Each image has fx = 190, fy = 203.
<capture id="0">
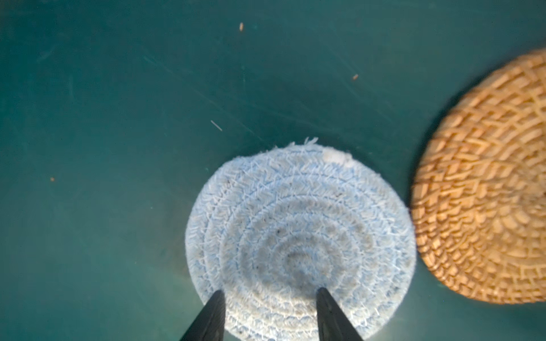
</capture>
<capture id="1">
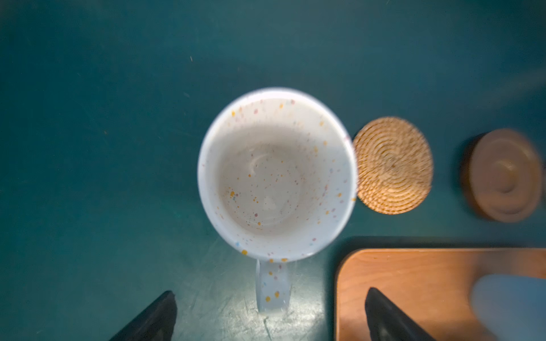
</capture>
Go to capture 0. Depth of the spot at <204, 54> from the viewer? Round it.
3 inches
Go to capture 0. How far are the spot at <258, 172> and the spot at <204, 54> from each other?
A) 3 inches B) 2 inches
B)
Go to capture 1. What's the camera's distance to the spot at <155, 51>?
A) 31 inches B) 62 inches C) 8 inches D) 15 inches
C)
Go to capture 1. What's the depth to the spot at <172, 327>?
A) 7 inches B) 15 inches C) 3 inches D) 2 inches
C)
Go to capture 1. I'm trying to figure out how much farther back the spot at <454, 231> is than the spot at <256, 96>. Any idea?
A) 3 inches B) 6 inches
B)
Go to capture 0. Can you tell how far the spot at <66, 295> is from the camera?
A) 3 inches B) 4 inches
B)
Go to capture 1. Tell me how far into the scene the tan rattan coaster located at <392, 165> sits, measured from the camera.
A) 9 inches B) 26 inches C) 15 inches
A)
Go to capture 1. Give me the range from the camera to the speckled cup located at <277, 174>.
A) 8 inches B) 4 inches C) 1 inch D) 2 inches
A)
